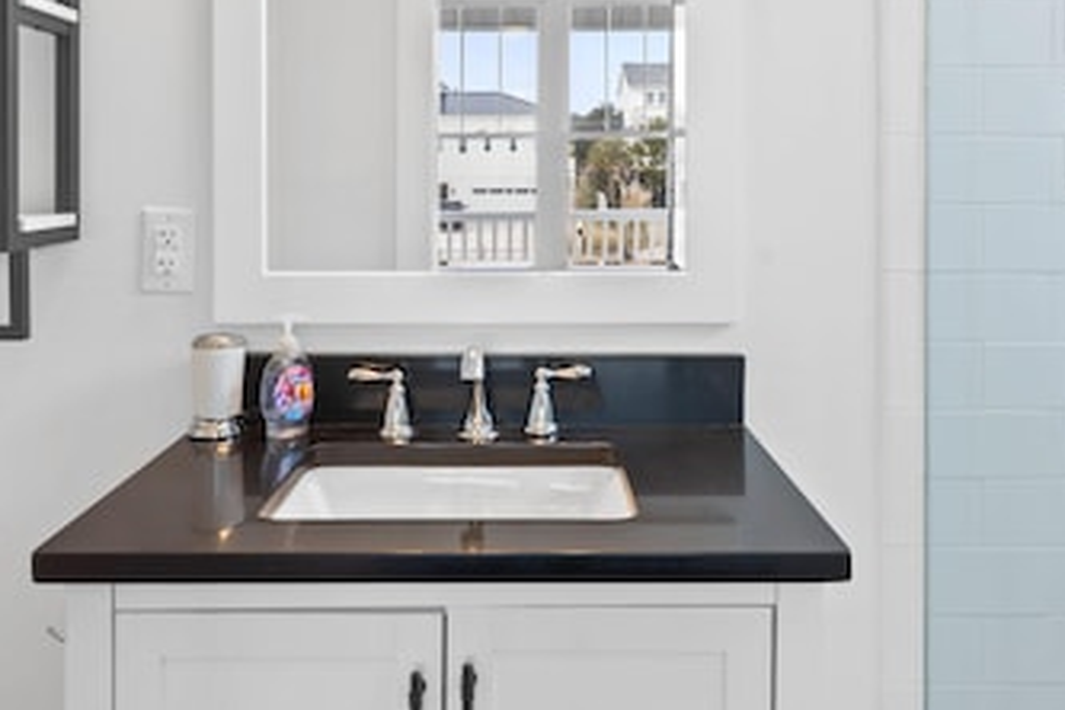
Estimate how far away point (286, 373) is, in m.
1.815
